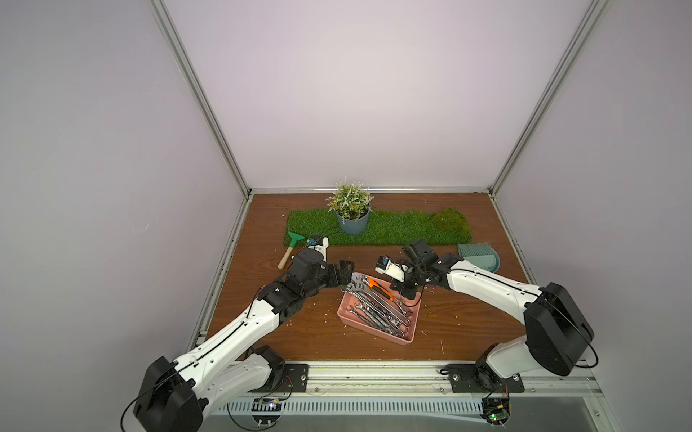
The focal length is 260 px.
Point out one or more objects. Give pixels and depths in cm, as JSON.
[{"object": "potted plant in grey pot", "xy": [351, 201], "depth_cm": 94.7}]
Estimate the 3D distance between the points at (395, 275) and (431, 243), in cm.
33.4
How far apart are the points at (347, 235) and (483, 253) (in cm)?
52.7
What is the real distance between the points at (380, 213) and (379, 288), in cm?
36.6
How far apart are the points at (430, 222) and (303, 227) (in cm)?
52.7
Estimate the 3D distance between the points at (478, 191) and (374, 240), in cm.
59.3
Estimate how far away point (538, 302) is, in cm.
47.0
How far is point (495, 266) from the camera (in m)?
0.967
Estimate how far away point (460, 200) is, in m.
1.208
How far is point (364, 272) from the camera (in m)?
0.862
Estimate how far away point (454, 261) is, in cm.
62.4
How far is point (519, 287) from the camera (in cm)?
49.2
